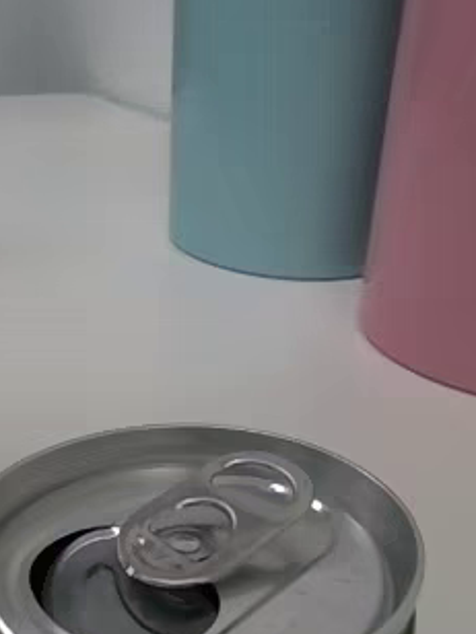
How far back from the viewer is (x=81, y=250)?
50.1 centimetres

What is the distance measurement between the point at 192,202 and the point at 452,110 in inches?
7.16

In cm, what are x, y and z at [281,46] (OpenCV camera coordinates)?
(2.0, -13.1, 42.2)

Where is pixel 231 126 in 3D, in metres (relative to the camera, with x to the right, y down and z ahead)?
(-0.004, -0.099, 0.447)

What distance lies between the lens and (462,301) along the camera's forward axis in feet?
1.167

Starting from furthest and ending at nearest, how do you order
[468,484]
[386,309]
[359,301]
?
[359,301] → [386,309] → [468,484]

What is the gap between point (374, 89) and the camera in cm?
43.6

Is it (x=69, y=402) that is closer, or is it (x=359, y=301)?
(x=69, y=402)

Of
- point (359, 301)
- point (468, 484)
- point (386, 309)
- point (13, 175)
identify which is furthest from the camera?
point (13, 175)

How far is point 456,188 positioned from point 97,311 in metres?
0.181

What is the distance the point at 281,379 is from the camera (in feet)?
1.196

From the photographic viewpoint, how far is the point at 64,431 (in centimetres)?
30.9

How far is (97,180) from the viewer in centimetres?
65.2

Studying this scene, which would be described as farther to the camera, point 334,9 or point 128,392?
point 334,9

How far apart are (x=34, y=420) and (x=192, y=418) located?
0.208 ft

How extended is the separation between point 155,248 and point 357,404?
211 mm

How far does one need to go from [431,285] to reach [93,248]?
0.226 metres

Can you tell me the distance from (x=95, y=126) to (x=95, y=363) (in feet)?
1.747

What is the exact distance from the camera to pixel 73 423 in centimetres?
31.5

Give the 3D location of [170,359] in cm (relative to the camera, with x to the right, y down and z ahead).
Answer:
(-3.1, 2.0, 37.3)

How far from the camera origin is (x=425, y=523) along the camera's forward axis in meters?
0.275

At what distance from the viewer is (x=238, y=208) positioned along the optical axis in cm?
46.3

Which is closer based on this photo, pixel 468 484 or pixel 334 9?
pixel 468 484
